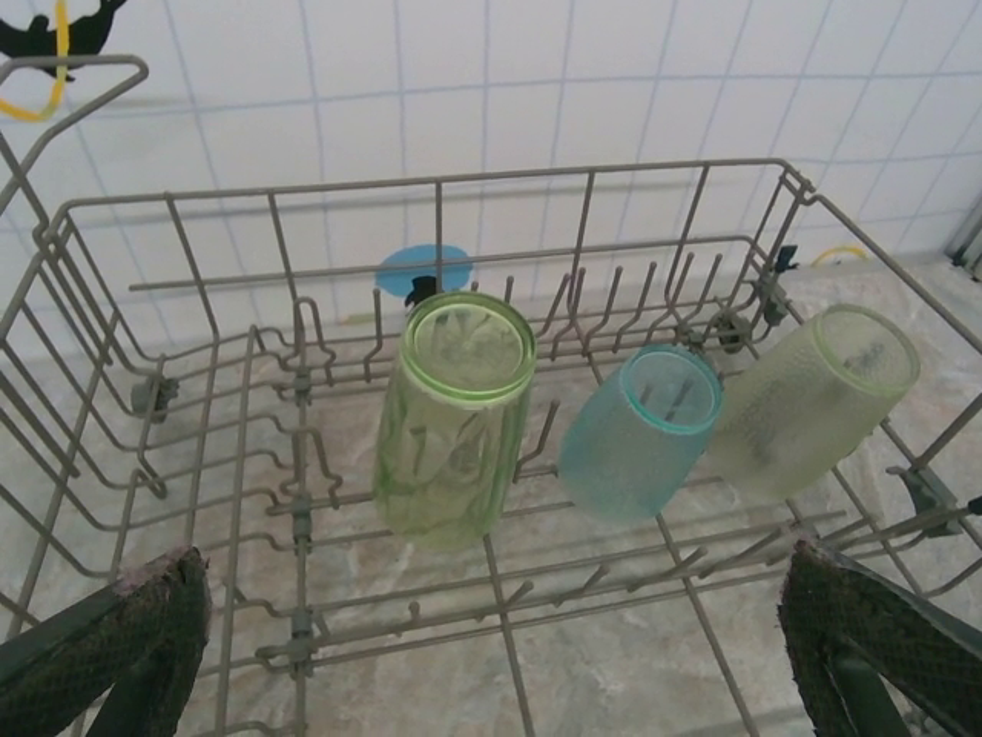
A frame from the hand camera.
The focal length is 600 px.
In camera coordinates, the translucent green tumbler at pixel <454, 410> has a depth of twenty-six centimetres.
The teal tumbler at pixel <635, 438> is approximately six centimetres in width.
For the translucent green tumbler at pixel <454, 410>, the width is seven centimetres.
Along the camera's viewing axis, the teal tumbler at pixel <635, 438> is thirty-one centimetres out.
